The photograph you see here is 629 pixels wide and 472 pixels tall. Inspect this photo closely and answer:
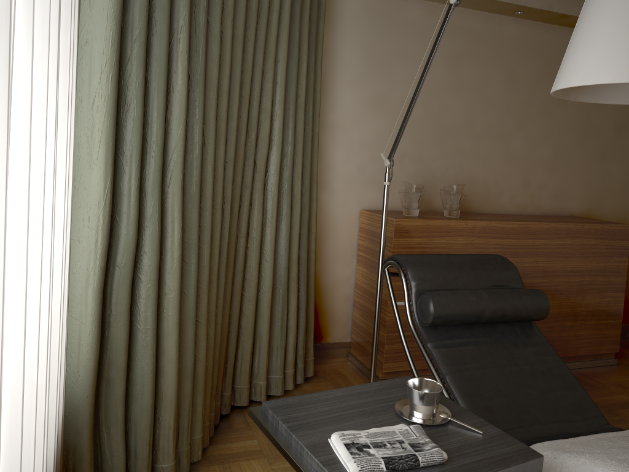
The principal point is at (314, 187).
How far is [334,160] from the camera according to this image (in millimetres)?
3135

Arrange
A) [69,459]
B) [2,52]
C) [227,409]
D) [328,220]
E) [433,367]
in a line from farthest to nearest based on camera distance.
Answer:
[328,220] > [227,409] > [433,367] > [69,459] > [2,52]

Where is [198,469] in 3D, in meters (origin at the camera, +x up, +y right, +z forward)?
(-1.05, -0.43, 2.02)

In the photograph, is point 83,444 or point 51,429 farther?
point 83,444

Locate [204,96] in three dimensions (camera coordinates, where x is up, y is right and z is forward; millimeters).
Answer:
(318, -386, 1898)

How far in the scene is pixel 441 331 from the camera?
210cm

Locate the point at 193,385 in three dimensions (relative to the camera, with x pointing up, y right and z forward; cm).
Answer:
(-71, -44, 196)

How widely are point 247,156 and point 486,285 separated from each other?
1.15m

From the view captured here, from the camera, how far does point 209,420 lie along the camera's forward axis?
7.03 feet

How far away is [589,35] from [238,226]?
5.00ft

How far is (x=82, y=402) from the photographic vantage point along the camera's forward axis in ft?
5.16

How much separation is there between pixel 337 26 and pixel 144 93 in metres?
1.66

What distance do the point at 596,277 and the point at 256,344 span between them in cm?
214

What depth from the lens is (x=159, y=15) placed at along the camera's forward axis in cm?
168

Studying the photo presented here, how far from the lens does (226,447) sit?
2.18 meters

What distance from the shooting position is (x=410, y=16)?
3233mm

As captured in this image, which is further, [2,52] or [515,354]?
[515,354]

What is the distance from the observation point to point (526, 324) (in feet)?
7.40

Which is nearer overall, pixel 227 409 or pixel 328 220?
pixel 227 409

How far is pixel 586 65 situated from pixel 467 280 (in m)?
1.14

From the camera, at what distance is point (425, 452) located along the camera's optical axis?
123 centimetres

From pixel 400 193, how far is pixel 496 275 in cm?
80

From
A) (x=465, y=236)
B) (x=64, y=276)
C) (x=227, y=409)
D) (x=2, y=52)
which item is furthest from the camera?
(x=465, y=236)
